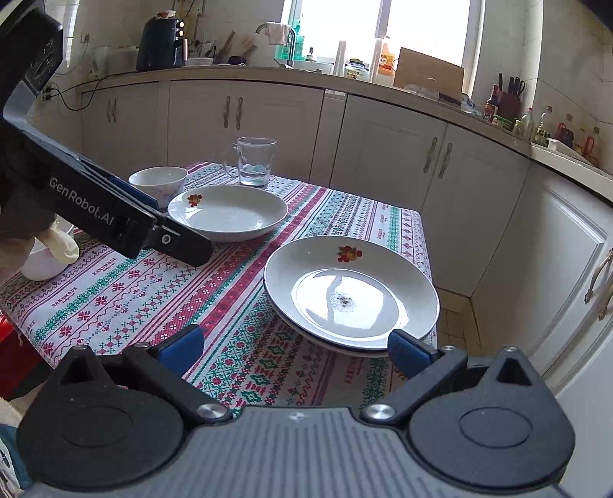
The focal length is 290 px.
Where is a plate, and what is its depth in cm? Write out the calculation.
Location: (226, 213)
Opposite edges: (168, 213), (287, 213)
Size in pixels = 287 - 168 = 119 px
Physical size: about 17.3 cm
Depth = focal length * physical size / size in pixels = 290 * 17.3 / 119 = 42.2 cm
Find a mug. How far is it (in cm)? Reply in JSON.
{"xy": [256, 153], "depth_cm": 51.5}
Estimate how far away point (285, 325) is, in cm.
27.2
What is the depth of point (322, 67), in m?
1.24
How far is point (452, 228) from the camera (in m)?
1.02
